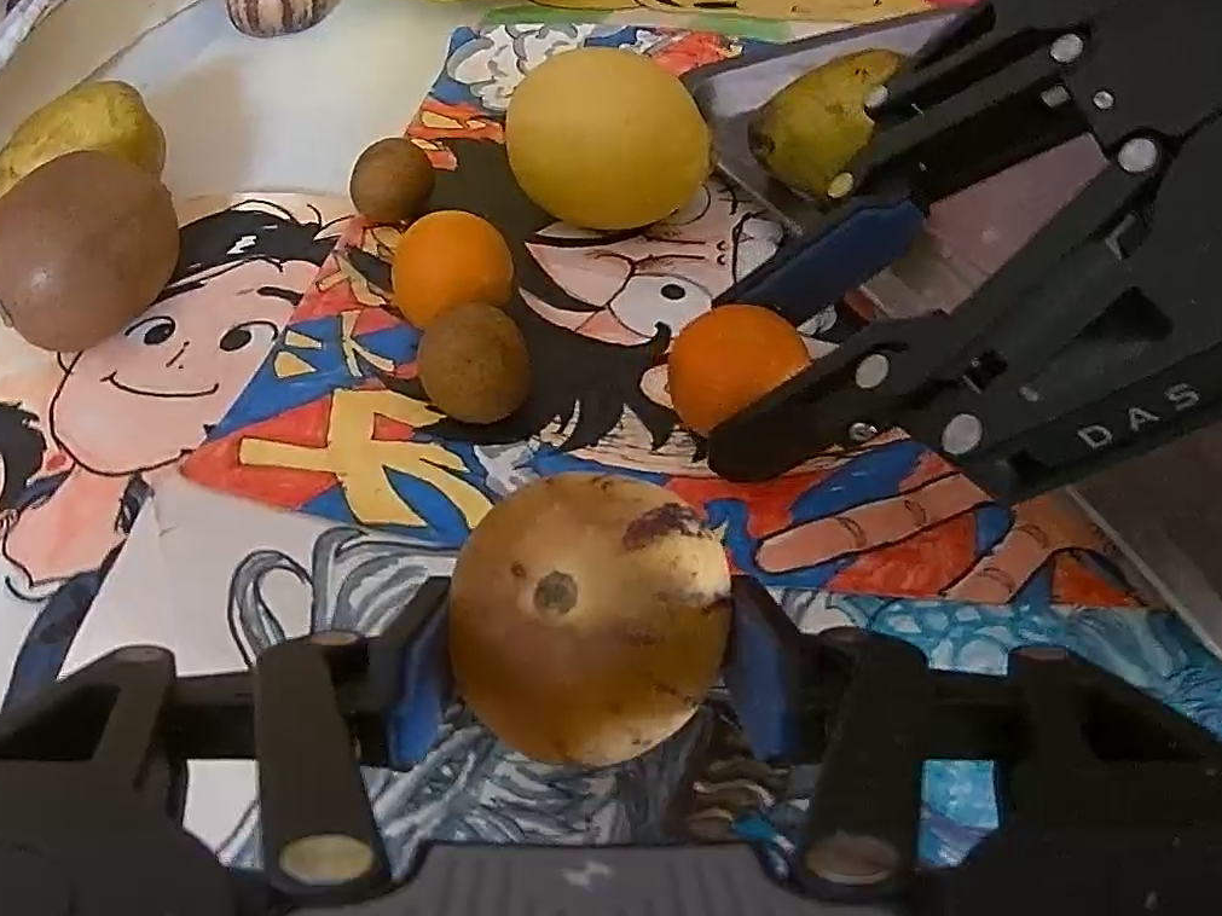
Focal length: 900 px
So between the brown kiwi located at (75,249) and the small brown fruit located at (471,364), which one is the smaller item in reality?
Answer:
the small brown fruit
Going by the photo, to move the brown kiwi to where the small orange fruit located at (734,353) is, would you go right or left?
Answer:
right
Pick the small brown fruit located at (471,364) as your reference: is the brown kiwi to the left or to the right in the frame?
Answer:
left
